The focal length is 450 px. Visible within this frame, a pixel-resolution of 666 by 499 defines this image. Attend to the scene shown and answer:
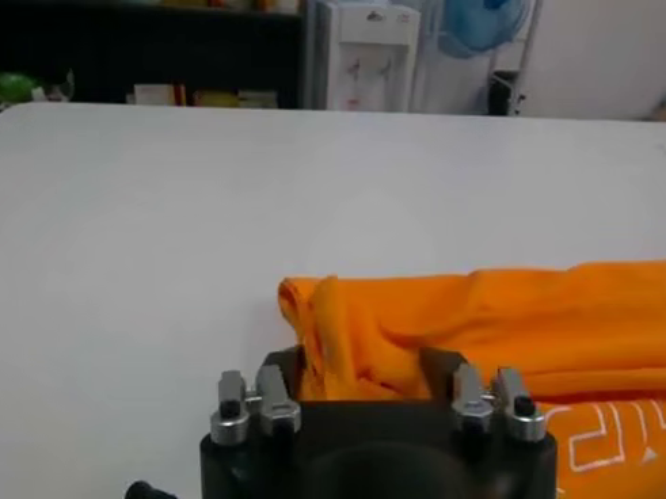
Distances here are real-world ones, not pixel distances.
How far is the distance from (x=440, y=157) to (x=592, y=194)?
15.9 cm

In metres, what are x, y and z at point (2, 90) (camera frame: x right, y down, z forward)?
(-1.063, -0.511, 1.443)

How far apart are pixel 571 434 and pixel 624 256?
17.4 centimetres

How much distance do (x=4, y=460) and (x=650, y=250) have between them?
0.429 metres

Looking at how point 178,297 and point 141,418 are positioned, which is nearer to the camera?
point 141,418

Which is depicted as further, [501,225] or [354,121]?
[354,121]

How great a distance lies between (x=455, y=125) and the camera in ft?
2.013

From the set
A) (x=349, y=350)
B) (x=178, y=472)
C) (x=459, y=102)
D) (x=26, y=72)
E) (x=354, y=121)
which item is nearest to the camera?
(x=178, y=472)

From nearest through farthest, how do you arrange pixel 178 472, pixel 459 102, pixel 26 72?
pixel 178 472 < pixel 26 72 < pixel 459 102

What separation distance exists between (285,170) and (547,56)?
6.294ft

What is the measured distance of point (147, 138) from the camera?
19.43 inches

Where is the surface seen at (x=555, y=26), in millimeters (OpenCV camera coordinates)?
(936, -937, 1847)

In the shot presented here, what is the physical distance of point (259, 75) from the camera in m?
1.731

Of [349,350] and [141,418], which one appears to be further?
[349,350]

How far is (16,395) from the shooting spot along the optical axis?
20.2 centimetres

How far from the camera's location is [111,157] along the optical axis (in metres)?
0.443

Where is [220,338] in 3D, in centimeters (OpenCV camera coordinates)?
(-6.0, 4.8, 24.0)

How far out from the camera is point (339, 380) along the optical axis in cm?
21.4

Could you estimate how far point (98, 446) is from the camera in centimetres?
18.2

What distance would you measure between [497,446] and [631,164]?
0.505 meters

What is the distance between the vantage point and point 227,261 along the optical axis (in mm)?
303

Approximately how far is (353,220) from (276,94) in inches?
59.70

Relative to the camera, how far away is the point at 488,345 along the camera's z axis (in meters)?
0.256
